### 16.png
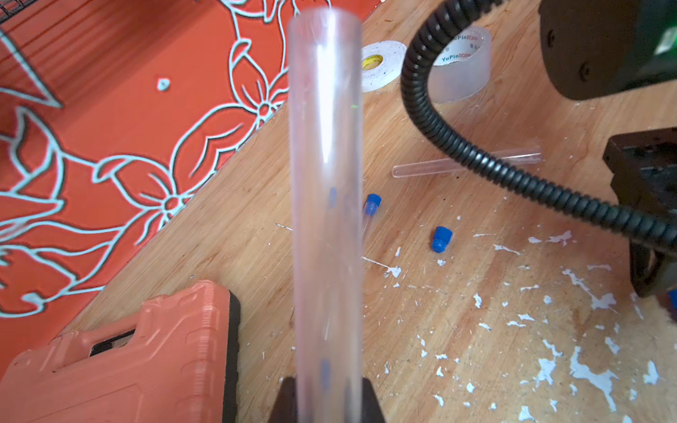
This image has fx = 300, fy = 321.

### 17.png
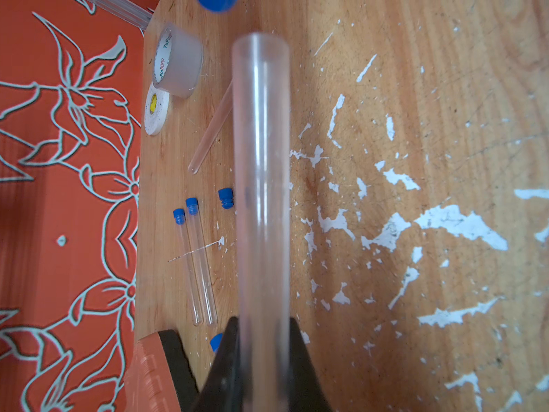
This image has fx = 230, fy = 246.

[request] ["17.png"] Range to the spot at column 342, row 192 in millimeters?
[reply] Close to 171mm.
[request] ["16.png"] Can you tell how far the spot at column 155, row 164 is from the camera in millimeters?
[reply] It's 473mm away.
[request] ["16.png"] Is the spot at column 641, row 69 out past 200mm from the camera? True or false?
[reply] false
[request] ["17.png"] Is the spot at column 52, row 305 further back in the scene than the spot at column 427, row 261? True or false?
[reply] true
